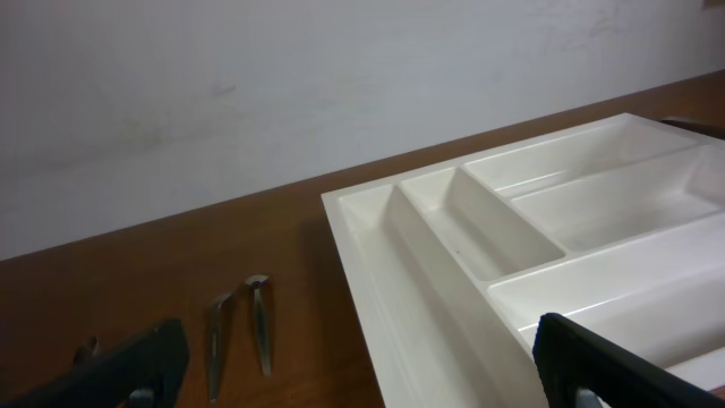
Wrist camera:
[request] fingers to the handle at (261, 315) how far
Round it.
[reply] roughly 29 centimeters
